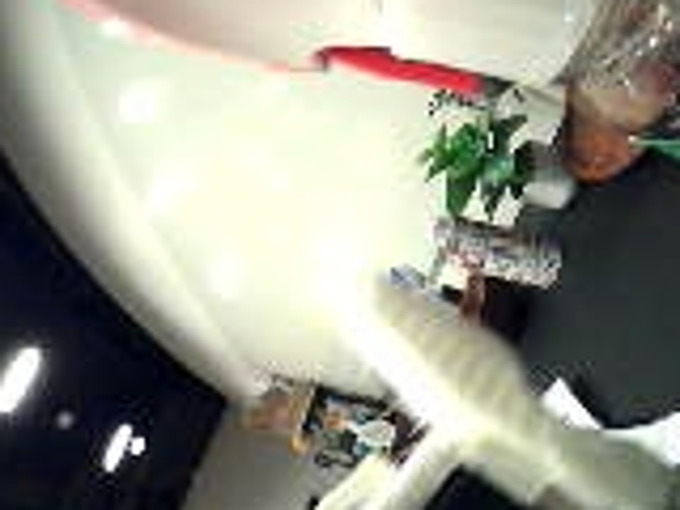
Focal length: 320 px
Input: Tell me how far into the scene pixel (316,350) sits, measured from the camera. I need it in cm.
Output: 200.4
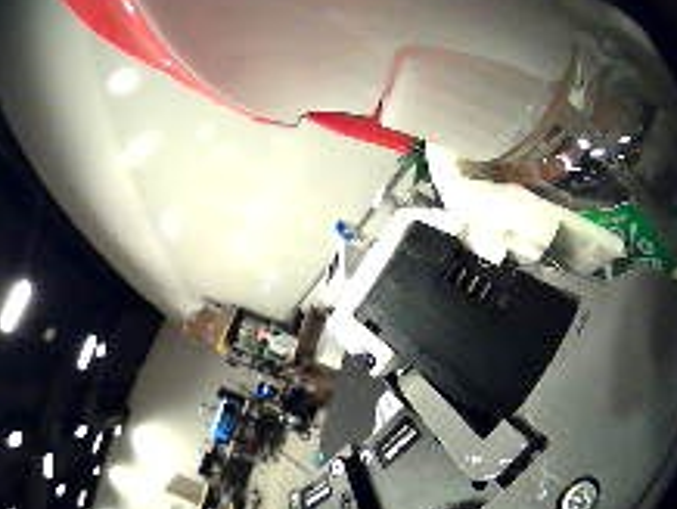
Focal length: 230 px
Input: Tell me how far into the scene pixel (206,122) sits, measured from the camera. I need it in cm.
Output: 78.5
